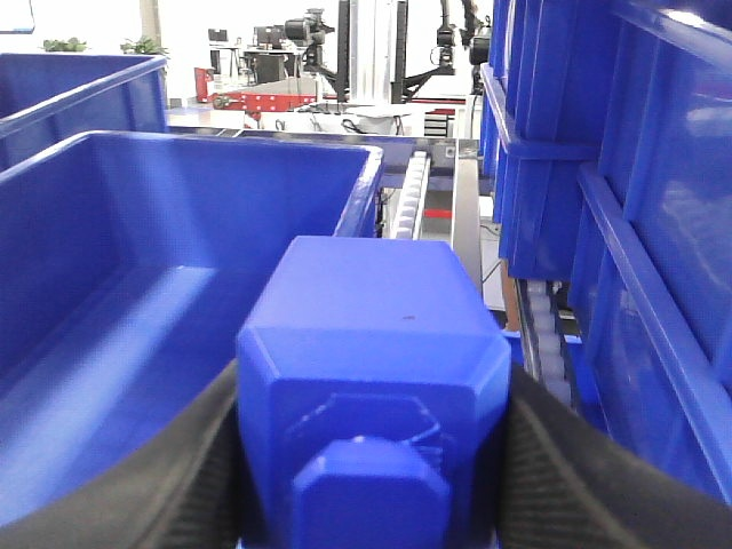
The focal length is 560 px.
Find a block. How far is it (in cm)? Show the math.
Pixel: (372, 331)
Edges: (238, 392), (508, 392)
Apparent size = 508 - 238 = 270 px
True size ≈ 4.4 cm
Distance from the camera = focal length · true size / apparent size = 560 · 4.4 / 270 = 9.1 cm
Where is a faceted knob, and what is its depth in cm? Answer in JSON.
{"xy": [367, 492], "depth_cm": 7.7}
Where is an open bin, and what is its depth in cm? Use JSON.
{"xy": [172, 230], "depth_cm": 69.3}
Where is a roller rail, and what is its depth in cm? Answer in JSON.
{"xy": [410, 193], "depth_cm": 94.8}
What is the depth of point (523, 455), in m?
0.087
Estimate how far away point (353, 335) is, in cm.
9.1
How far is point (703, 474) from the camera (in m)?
0.309
